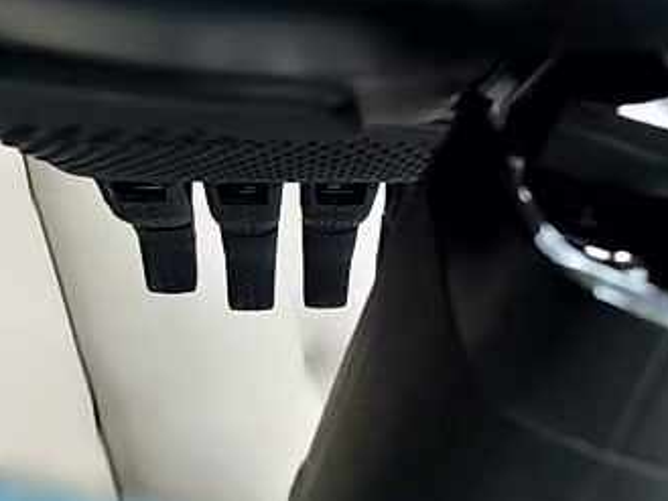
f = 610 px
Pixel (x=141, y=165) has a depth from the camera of 8.6 cm.
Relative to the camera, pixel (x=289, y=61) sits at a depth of 5.4 cm.
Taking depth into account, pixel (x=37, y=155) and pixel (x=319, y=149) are 3.8 cm apart.
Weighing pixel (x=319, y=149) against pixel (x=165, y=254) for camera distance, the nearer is pixel (x=319, y=149).
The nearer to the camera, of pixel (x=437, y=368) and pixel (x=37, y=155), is pixel (x=437, y=368).
